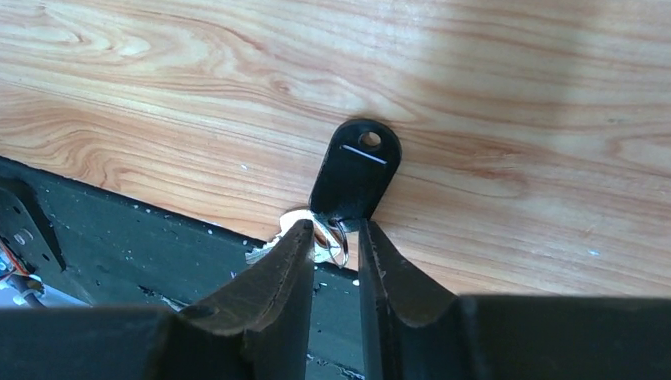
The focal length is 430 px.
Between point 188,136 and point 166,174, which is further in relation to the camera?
point 166,174

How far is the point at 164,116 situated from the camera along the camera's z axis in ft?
0.540

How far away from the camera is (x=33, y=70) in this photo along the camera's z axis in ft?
0.604

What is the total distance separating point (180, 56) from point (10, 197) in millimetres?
180

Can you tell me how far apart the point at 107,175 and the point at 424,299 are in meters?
0.184

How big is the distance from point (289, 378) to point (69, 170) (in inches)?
7.67

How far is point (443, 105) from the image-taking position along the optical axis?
11.4 centimetres

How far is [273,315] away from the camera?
0.069 m

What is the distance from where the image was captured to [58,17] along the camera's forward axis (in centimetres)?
15.8

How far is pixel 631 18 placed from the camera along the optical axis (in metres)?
0.086

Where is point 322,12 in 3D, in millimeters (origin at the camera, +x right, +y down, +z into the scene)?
(-3, -47, 113)

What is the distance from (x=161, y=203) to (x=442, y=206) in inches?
5.27

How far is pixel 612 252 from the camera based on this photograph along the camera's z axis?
0.389ft

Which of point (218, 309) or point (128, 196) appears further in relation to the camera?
point (128, 196)

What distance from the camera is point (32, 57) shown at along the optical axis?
179 millimetres

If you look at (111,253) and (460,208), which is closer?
(460,208)

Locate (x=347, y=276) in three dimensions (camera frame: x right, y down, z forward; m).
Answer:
(0.005, 0.035, 0.173)

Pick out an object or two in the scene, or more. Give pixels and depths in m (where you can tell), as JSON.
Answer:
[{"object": "small ring", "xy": [338, 235]}, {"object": "black key tag", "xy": [355, 170], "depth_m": 0.136}]
